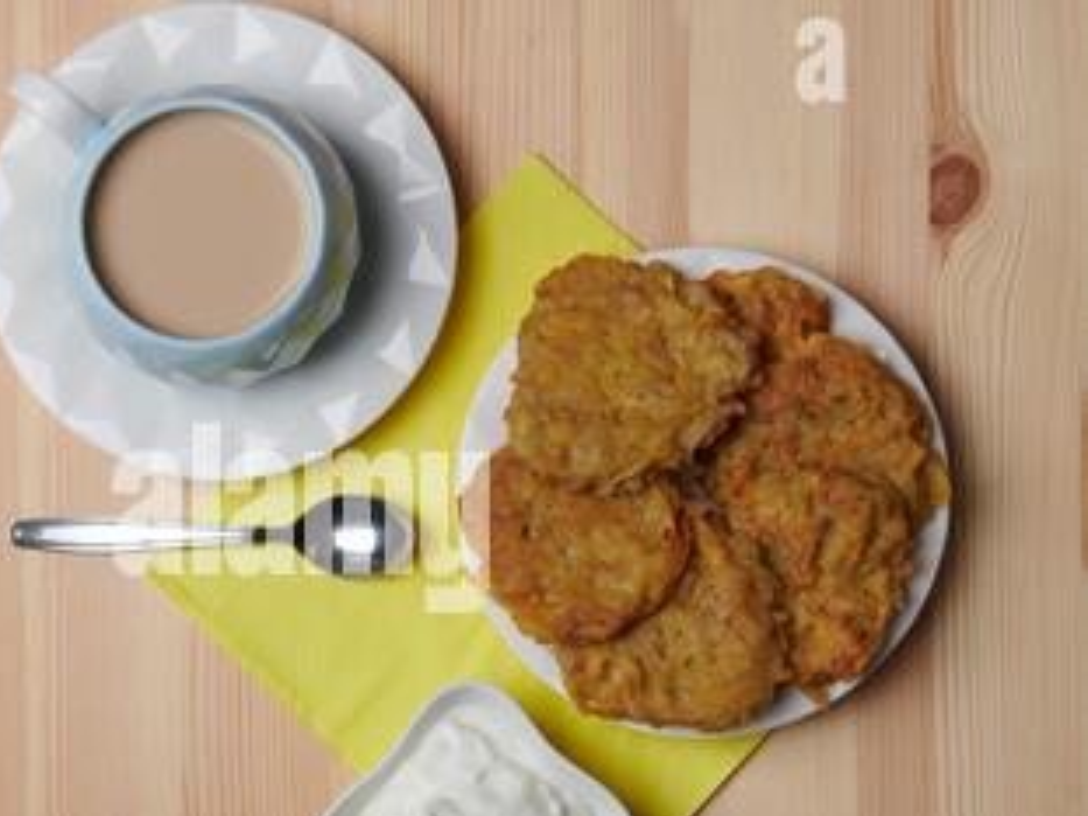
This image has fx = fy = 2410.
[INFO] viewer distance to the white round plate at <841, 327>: 83 cm
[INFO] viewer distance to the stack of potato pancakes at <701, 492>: 82 cm
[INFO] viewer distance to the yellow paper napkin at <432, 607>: 85 cm
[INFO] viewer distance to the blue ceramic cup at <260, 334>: 78 cm
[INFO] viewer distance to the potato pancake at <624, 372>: 81 cm
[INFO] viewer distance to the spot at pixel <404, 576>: 85 cm
